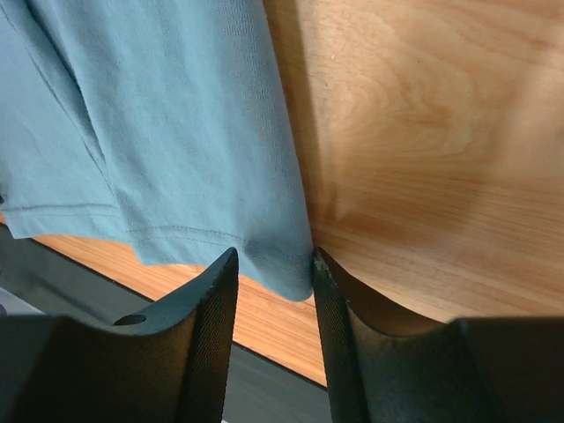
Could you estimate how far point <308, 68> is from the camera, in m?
Roughly 0.107 meters.
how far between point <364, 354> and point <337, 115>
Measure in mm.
75 millimeters or so.
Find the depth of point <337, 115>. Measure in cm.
Around 11.1 centimeters.
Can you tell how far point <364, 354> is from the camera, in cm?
Point <364, 354> sits about 6.2 centimeters away.
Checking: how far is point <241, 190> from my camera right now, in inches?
Maybe 5.4 inches.
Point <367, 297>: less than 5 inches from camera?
Yes
